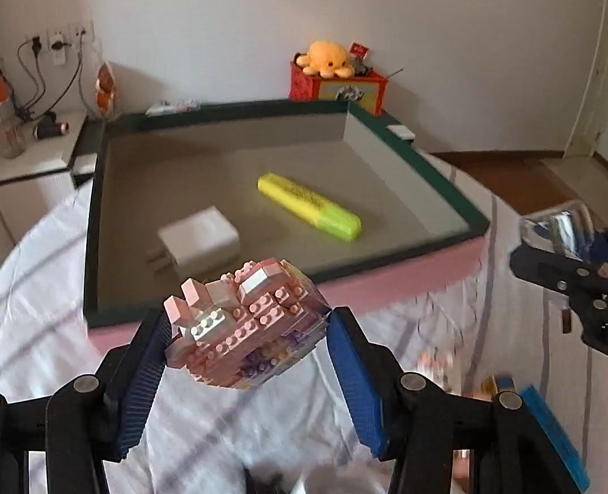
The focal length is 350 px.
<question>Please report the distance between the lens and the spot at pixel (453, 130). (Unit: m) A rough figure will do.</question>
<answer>1.78m</answer>
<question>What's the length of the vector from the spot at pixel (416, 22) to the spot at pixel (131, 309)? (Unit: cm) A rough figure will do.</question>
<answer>161cm</answer>
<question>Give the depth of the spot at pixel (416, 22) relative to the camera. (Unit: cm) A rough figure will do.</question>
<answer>126cm</answer>
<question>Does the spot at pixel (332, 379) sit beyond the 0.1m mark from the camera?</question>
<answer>yes</answer>
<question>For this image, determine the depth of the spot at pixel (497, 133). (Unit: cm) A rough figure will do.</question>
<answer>194cm</answer>
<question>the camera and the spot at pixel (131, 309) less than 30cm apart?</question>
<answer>yes</answer>
